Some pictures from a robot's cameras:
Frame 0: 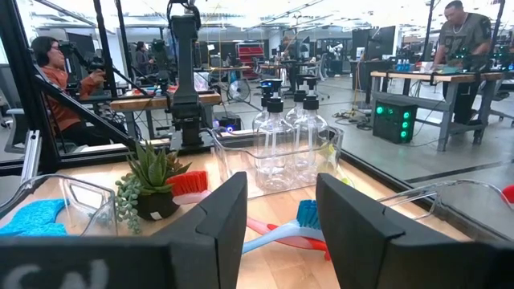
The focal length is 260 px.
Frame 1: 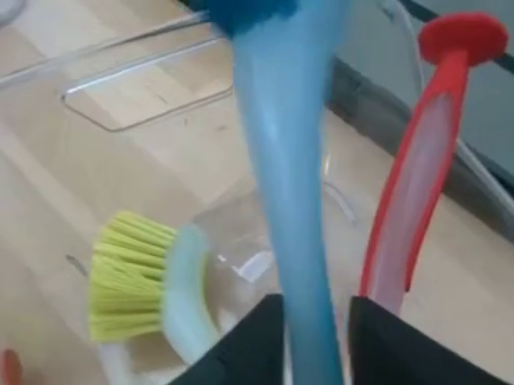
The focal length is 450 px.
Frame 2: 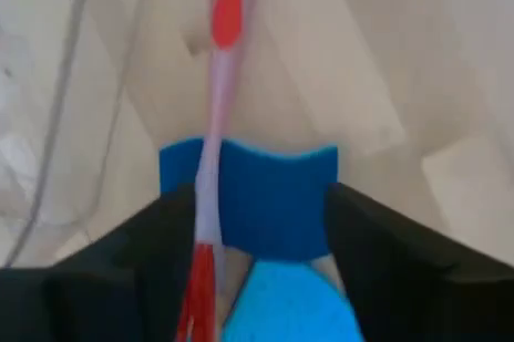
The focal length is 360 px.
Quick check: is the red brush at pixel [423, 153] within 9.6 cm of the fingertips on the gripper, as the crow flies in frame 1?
Yes
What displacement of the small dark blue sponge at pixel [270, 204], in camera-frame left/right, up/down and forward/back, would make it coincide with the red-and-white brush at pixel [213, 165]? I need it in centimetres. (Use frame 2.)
left 3.3 / up 2.2 / forward 0.1
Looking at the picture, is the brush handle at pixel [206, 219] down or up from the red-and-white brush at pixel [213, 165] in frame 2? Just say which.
down
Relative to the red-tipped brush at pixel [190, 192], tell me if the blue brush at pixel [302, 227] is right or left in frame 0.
right
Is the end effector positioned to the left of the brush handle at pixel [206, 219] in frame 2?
No
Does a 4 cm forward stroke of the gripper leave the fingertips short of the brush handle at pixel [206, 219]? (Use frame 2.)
Yes
